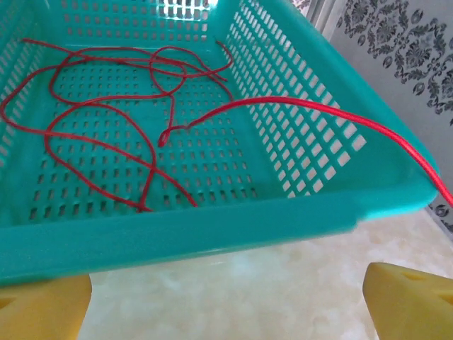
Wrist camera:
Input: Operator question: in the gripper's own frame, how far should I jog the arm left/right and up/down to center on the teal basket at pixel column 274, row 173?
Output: You'd move 0.040 m to the right and 0.030 m down.
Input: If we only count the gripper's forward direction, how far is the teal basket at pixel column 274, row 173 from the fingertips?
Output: Approx. 0.141 m.
